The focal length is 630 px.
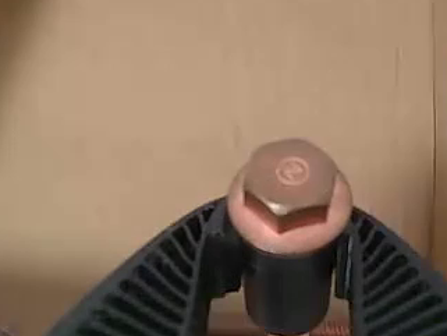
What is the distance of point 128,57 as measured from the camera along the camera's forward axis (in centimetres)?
26.7

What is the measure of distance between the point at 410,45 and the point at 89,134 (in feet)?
0.442

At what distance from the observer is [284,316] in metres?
0.128

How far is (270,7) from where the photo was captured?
270mm

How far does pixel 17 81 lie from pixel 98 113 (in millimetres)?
36

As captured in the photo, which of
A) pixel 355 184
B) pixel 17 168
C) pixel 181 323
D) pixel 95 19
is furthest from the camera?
pixel 95 19

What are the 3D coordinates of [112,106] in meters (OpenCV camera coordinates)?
(-0.044, -0.025, 0.259)

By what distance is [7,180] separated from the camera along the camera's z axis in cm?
25.3

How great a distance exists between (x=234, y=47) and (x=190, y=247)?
6.27 inches

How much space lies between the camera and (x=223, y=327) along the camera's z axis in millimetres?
223

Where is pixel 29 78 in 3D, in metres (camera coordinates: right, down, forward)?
(-0.078, -0.037, 0.266)

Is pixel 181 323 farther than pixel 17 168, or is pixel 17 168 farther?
pixel 17 168

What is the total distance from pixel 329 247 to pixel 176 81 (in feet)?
0.514

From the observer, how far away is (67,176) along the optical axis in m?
0.251

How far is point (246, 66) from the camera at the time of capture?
25.9 centimetres

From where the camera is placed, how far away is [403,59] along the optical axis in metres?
0.252

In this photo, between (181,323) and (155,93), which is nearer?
(181,323)

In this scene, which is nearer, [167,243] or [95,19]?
[167,243]

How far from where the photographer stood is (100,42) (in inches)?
10.67

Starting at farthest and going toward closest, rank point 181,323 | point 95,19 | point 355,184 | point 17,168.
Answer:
point 95,19 → point 17,168 → point 355,184 → point 181,323

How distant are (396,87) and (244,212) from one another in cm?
15.1

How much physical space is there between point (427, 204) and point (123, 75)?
0.430 feet

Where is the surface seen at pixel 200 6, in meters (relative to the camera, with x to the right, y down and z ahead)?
(-0.010, -0.070, 0.274)
